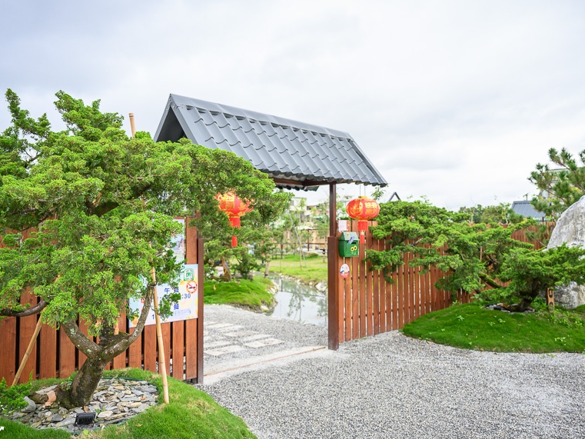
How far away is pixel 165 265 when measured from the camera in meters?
2.51

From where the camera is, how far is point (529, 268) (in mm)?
6139

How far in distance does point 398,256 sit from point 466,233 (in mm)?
1399

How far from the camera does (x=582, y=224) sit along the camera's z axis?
789cm

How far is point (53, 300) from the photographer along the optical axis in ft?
6.17

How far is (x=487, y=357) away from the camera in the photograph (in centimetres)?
555

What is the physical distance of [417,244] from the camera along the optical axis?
6979 mm

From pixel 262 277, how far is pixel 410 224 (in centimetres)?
1138

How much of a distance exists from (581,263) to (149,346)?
19.8ft

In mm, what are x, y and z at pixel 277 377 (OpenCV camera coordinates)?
(-186, 1868, 4621)

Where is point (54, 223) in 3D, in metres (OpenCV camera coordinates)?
(-1.34, 0.02, 2.17)

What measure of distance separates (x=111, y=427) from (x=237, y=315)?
6.19 m

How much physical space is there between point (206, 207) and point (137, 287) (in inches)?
34.9

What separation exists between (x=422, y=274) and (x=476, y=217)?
1874cm

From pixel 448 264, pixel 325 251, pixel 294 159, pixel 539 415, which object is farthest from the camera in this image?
pixel 325 251

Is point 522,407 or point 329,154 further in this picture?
point 329,154

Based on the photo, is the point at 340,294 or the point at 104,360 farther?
the point at 340,294

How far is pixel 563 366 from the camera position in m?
5.12

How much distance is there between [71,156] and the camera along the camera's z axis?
225 cm

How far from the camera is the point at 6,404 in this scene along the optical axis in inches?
98.1

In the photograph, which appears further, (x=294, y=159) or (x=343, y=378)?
(x=294, y=159)

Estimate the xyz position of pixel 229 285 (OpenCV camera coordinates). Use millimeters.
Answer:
(-1938, 2020, 11921)

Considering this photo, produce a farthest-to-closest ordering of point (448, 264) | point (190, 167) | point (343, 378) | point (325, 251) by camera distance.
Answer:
point (325, 251)
point (448, 264)
point (343, 378)
point (190, 167)
